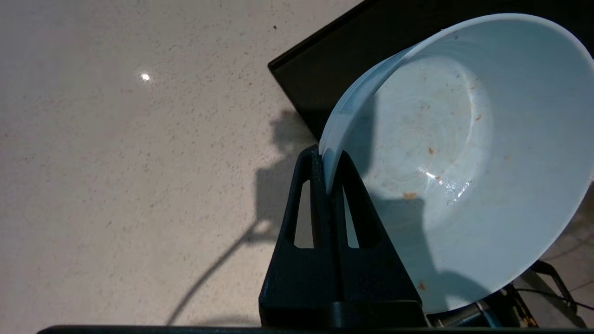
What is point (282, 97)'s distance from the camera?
33.3 centimetres

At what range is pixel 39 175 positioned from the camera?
1.135 feet

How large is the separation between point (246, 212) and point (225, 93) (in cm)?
13.6

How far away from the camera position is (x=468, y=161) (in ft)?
0.504

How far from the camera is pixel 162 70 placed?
1.135 ft

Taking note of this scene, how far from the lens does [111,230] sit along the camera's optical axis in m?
0.334

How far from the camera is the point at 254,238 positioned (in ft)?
1.055

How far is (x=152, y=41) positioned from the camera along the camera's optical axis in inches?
13.78

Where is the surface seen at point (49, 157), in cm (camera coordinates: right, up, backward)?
(-28.8, 1.6, -34.7)

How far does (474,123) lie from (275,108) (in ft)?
0.726

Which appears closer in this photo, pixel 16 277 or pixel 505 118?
pixel 505 118

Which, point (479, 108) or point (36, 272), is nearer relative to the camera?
point (479, 108)

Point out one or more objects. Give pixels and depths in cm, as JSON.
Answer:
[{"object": "black tray", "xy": [325, 56], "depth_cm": 32.9}, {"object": "dish", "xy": [464, 139], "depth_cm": 15.1}]

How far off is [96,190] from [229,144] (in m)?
0.162

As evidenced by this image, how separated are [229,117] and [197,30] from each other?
0.366 ft

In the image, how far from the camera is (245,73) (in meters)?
0.338

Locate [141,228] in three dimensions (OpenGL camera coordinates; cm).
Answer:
(-17.2, -6.3, -33.1)
